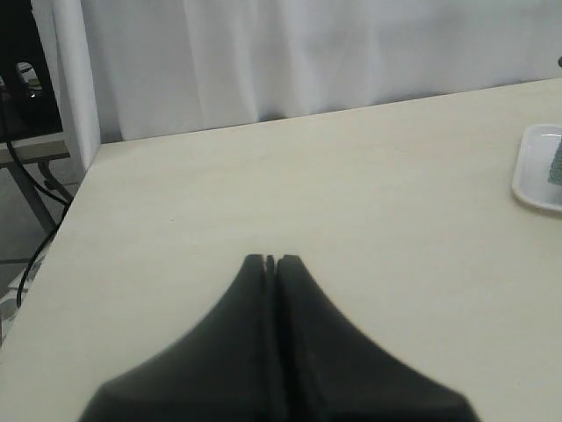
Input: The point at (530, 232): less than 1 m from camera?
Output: yes
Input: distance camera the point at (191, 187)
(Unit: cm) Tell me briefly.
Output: Along the camera's viewing axis, the point at (191, 187) is 55.2 cm out.
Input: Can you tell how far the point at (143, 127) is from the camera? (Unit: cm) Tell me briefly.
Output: The range from the camera to the point at (143, 127) is 68.1 cm.
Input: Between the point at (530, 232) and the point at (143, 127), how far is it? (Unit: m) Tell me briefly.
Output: Going straight from the point at (143, 127) to the point at (530, 232) covers 0.543 m.
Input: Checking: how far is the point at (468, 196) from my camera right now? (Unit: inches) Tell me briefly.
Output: Along the camera's viewing axis, the point at (468, 196) is 18.8 in out.
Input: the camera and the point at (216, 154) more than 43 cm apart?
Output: yes
